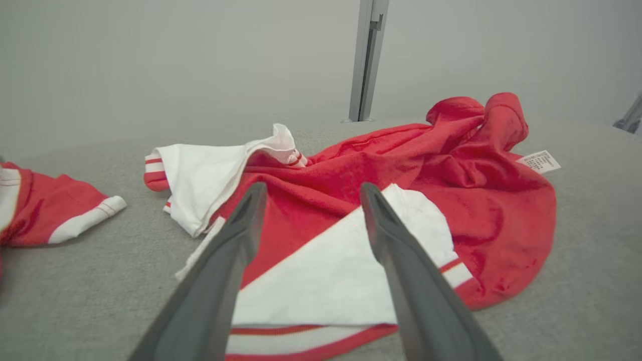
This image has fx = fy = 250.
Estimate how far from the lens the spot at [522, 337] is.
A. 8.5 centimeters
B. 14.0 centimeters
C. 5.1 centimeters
B
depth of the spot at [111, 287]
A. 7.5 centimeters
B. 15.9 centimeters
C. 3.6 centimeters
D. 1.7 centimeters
B
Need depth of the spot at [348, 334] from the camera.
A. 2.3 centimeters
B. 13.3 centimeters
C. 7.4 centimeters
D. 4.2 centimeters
B
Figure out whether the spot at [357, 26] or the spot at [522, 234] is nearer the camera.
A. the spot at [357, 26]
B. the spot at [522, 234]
B
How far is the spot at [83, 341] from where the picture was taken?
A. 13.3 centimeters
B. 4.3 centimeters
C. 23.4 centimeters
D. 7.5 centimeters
A
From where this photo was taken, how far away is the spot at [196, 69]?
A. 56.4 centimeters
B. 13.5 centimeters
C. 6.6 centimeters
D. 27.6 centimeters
A
